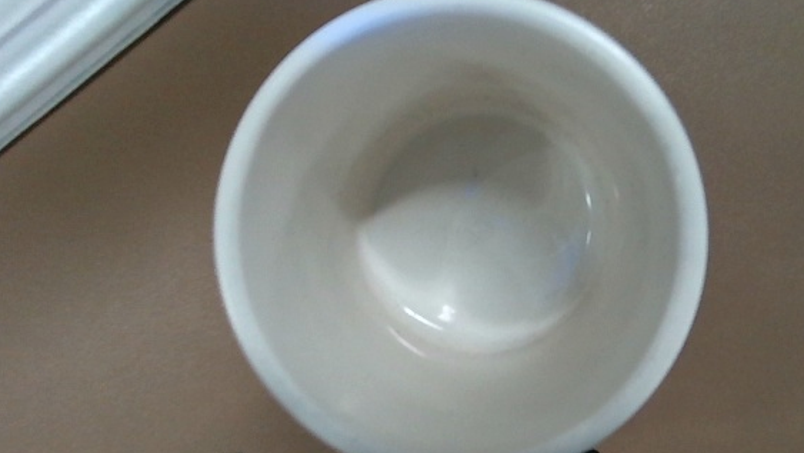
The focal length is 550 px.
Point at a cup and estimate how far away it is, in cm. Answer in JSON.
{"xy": [460, 212], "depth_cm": 19.5}
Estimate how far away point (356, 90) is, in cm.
13.7
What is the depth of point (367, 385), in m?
0.143
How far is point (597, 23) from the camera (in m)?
0.184
